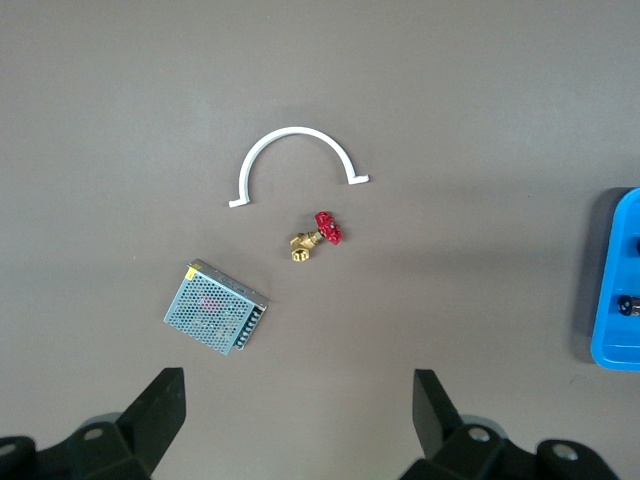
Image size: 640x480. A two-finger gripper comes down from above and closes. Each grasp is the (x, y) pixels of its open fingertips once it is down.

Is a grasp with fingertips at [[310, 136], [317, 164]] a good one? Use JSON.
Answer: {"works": false, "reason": "finger_hits_object"}

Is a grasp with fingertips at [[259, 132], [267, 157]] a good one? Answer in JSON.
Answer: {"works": true}

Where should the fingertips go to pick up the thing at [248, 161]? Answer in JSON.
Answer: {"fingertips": [[285, 121], [289, 143]]}

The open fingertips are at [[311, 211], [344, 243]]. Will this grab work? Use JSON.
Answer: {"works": true}

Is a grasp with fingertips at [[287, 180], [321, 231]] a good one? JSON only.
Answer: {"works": false, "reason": "finger_hits_object"}

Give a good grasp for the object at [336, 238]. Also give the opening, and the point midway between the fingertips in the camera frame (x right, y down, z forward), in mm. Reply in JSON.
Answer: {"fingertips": [[318, 234], [340, 218]], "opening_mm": 39, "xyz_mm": [9, -26, 554]}

